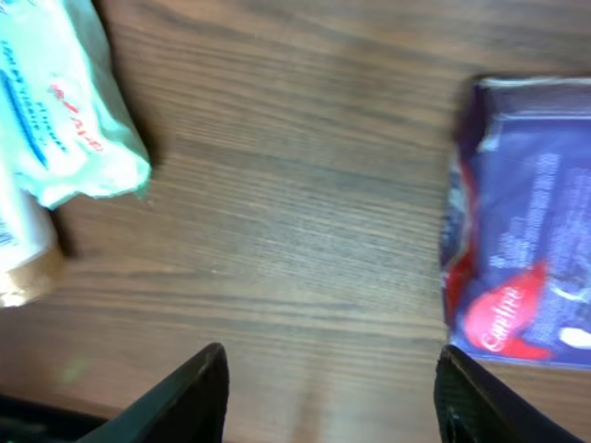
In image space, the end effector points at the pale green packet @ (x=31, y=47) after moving up.
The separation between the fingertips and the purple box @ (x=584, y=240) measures 12 cm.
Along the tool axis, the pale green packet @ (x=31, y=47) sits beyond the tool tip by 12 cm.
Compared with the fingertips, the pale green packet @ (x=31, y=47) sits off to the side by 13 cm to the left.
